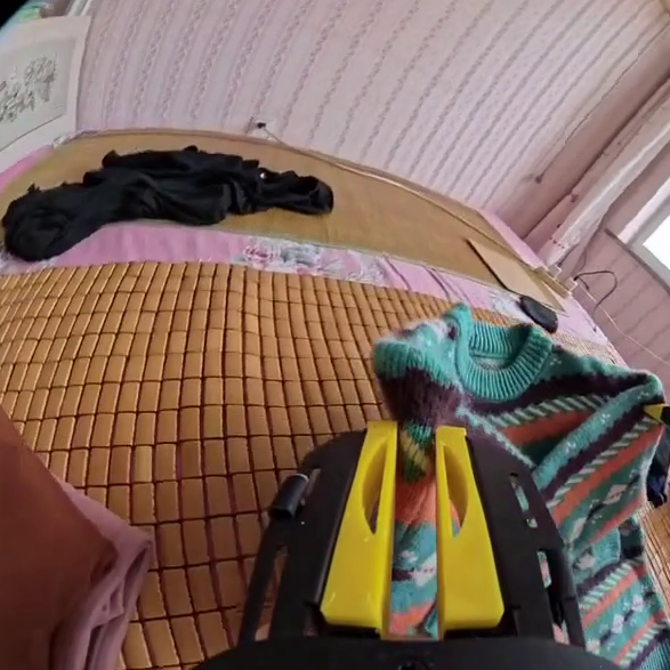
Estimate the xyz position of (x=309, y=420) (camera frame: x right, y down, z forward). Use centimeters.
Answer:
(-2.8, 8.7, 33.2)

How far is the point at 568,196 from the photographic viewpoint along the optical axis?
143.4cm

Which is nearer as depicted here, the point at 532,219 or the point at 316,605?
the point at 316,605

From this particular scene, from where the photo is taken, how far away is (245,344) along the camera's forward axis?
384 mm

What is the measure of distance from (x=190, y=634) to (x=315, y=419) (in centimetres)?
23.1

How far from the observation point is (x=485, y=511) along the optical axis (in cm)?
6.8

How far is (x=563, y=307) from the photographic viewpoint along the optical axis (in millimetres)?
941

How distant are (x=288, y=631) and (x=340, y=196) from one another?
950mm

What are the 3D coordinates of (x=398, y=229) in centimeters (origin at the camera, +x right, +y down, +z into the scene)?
(15.5, -28.2, 83.8)

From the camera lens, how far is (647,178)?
1.10 metres

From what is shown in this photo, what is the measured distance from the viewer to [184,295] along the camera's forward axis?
1.371 ft

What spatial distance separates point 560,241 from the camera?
143.2 cm

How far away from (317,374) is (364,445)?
284 mm

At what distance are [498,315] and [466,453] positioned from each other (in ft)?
2.19

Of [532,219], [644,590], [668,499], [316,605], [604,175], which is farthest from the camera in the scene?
[532,219]

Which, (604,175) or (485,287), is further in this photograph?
(604,175)

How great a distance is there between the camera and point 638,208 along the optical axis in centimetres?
116.2

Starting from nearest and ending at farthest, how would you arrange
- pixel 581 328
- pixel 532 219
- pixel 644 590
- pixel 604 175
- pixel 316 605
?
pixel 316 605, pixel 644 590, pixel 581 328, pixel 604 175, pixel 532 219

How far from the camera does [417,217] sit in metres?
0.98

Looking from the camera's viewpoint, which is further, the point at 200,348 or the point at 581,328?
the point at 581,328

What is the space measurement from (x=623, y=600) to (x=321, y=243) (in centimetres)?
76.9

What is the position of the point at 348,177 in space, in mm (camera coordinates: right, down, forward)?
(21, -537, 1066)

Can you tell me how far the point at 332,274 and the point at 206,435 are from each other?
1.182 ft
